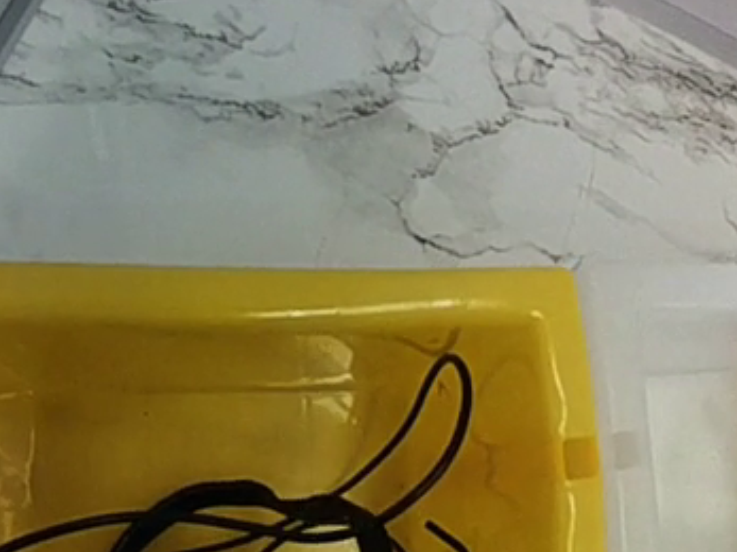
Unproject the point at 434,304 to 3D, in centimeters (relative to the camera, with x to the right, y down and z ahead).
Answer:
(1.1, 0.5, 12.1)

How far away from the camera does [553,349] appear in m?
0.123

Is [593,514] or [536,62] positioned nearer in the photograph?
[593,514]

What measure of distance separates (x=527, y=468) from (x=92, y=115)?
15.8cm

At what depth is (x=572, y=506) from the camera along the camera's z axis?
4.52 inches

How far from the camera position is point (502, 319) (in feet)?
0.407

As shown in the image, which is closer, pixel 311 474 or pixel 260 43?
pixel 311 474

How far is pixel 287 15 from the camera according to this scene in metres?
0.225

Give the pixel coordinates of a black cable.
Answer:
(306, 521)

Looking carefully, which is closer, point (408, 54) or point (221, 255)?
point (221, 255)

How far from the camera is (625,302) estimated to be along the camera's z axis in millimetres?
130

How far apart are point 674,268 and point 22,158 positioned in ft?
0.575

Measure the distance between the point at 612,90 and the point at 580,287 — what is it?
148mm

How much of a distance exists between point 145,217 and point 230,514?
0.085m

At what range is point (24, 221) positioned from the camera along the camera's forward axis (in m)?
0.186

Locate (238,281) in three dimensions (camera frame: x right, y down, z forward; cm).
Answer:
(-2.1, 0.1, 11.4)

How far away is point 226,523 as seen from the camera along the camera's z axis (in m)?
0.172

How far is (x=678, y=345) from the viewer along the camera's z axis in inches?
6.73

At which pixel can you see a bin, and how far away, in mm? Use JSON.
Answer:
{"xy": [224, 294], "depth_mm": 113}
